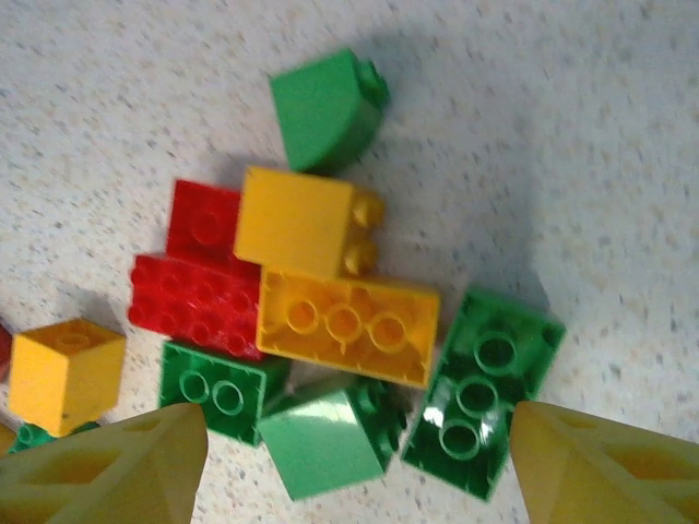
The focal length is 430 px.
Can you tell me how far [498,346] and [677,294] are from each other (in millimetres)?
59

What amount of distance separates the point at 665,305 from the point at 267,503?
0.581 ft

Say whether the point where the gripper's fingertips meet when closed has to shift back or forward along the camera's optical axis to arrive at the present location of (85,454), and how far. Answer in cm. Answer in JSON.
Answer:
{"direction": "back", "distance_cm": 2.2}

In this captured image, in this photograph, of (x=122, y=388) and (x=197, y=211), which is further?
(x=122, y=388)

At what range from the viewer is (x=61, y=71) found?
20.3 cm

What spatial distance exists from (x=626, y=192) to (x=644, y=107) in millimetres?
27

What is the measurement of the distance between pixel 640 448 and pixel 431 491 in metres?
0.114

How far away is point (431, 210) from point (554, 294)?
0.169 ft

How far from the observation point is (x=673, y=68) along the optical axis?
13.0 cm

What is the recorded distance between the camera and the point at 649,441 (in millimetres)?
71

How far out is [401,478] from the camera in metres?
0.171

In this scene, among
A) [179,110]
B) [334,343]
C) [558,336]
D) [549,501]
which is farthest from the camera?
[179,110]

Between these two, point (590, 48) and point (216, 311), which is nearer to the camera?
point (590, 48)

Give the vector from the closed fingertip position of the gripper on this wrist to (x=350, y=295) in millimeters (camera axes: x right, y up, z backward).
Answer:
(-2, 24, -58)

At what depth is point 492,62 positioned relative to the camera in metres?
0.146

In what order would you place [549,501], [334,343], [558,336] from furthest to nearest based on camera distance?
[334,343]
[558,336]
[549,501]

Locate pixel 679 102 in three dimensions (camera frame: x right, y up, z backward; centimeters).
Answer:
(10.1, 5.1, -13.1)

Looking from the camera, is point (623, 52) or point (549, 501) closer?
point (549, 501)

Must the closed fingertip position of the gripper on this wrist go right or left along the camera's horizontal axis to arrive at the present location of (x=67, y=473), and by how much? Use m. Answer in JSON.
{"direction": "left", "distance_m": 0.049}

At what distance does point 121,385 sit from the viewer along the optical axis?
0.211 metres

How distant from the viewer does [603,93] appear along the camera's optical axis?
0.448ft

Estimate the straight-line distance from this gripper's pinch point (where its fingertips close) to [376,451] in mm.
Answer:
57

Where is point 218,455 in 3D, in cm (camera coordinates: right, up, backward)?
(-6.1, -8.8, -19.7)

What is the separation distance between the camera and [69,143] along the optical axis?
206mm

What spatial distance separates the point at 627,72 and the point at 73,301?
10.06 inches

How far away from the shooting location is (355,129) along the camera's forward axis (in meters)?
0.140

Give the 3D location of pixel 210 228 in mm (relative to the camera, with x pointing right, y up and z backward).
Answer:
(-53, 14, -162)
